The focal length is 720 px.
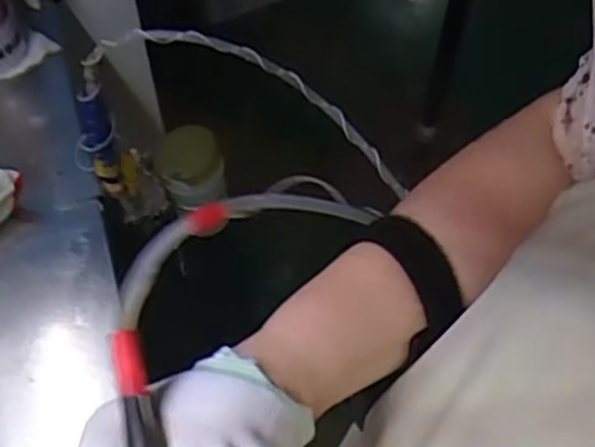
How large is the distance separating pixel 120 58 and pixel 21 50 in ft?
0.74

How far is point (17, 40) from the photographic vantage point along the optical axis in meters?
0.79

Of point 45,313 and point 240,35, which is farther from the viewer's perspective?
point 240,35

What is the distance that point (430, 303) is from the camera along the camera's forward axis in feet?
1.05

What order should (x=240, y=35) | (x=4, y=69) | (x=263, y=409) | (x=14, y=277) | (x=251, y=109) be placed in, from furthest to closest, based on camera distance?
1. (x=240, y=35)
2. (x=4, y=69)
3. (x=14, y=277)
4. (x=251, y=109)
5. (x=263, y=409)

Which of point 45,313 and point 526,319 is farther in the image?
point 45,313

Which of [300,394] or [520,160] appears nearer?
[300,394]

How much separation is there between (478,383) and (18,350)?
49.2 centimetres

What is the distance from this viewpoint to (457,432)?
0.858ft

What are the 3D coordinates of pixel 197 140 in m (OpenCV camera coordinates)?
(-0.147, -0.123, 1.050)

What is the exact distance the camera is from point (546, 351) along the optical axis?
23.3 cm

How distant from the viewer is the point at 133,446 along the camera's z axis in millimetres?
252

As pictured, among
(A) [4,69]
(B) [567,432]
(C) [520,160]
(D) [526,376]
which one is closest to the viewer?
(B) [567,432]

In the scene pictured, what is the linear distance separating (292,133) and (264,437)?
36.2cm

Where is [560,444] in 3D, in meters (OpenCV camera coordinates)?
(0.078, 0.066, 0.216)

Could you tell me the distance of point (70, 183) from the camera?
0.72 metres

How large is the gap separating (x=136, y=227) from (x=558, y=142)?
0.53 m

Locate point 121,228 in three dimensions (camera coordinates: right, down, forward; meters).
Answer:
(-0.190, 0.005, 0.768)

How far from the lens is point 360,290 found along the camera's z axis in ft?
1.00

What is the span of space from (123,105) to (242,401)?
89.6cm

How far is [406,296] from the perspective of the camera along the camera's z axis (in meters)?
0.31

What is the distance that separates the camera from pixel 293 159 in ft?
2.12

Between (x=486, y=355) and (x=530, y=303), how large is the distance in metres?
0.03
